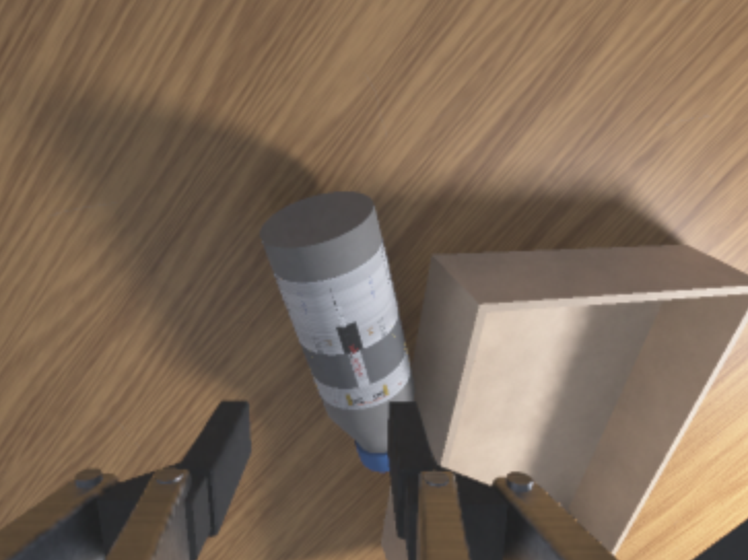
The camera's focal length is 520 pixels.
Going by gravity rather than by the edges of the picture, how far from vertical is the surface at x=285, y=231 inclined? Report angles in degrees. 0 degrees
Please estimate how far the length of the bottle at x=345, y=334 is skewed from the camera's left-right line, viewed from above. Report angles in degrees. 77 degrees
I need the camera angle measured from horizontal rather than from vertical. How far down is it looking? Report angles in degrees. 57 degrees
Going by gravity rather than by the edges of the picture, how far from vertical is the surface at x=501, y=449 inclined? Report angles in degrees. 90 degrees
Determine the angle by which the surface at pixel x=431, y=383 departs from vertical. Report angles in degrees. 0 degrees
